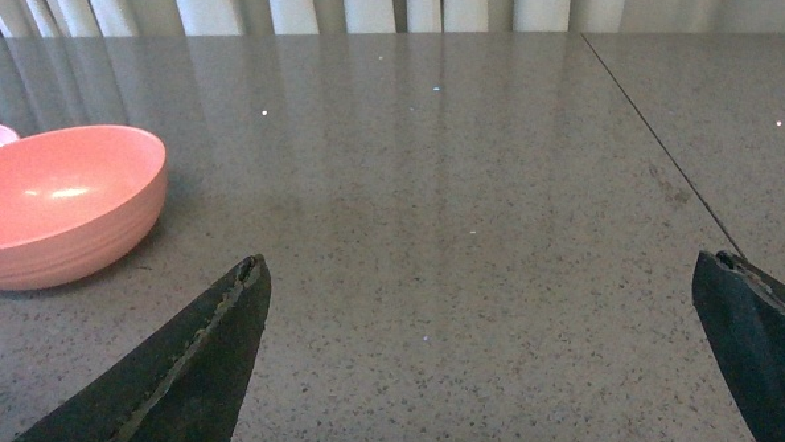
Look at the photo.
How far away from the fingertips is the bowl located at <83, 188>, in centimetres? 38 centimeters.
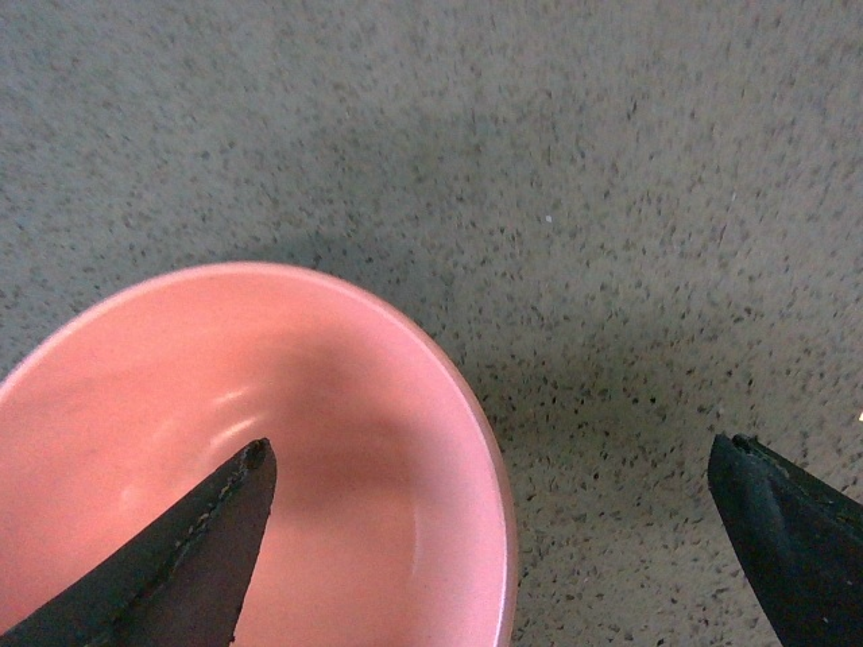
How far away from the fingertips is the bowl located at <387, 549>, in centimetres? 8 centimeters.
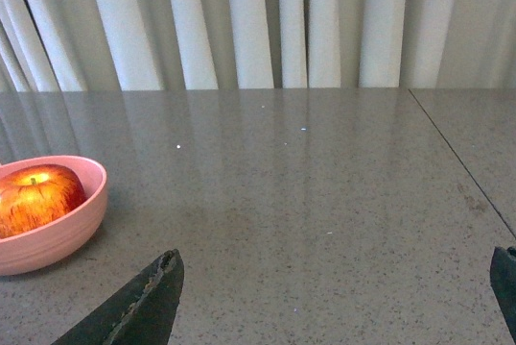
How far away from the fingertips is the bowl located at <29, 251>, in centimetres? 27 centimeters.
